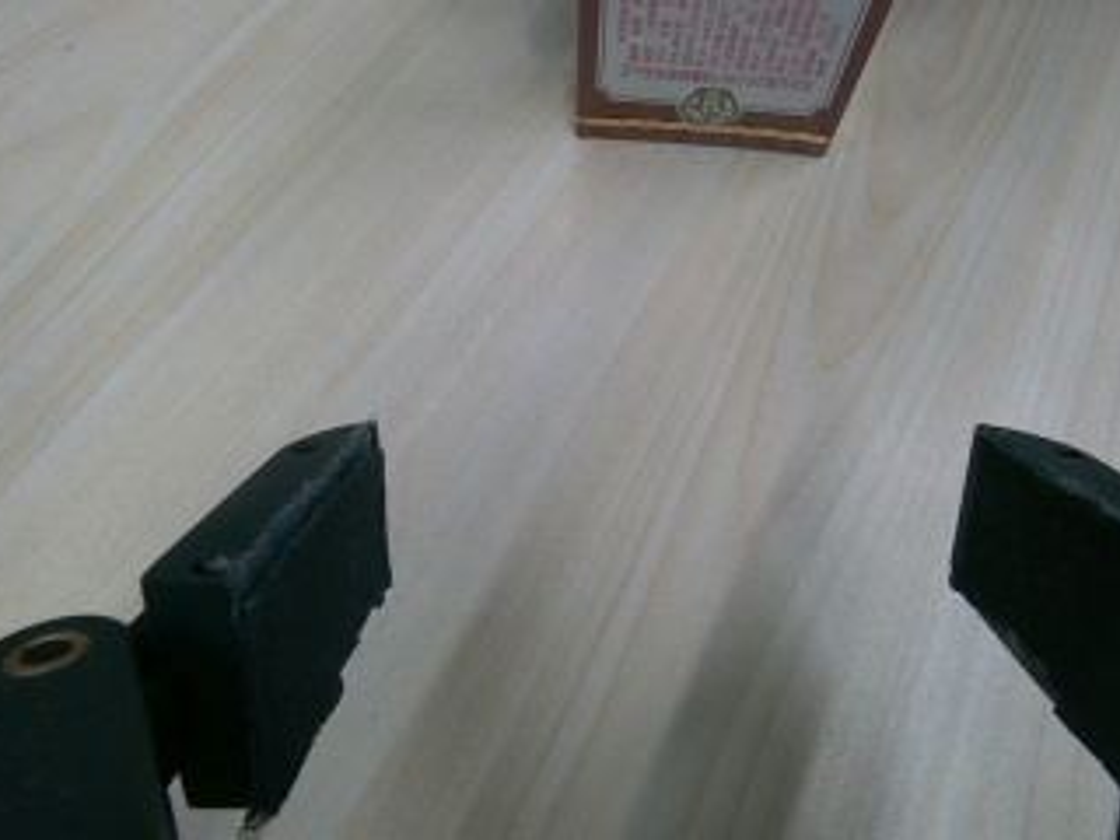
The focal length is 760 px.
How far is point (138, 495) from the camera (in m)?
0.134
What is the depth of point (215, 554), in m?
0.066
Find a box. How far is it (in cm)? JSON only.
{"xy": [705, 71], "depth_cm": 16.1}
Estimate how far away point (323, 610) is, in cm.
7.7
